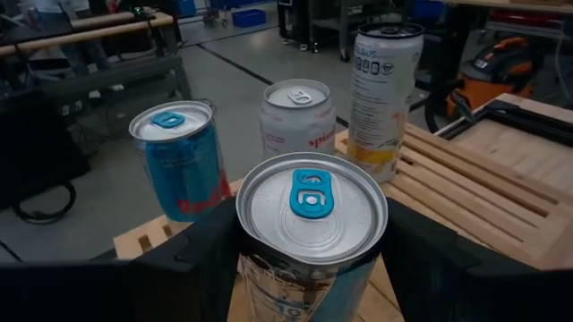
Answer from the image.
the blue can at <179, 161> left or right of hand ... left
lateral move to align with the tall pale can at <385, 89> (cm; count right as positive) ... +7
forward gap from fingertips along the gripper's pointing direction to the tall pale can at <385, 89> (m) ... 0.16
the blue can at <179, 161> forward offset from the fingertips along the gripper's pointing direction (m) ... 0.07
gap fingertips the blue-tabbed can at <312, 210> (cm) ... 2
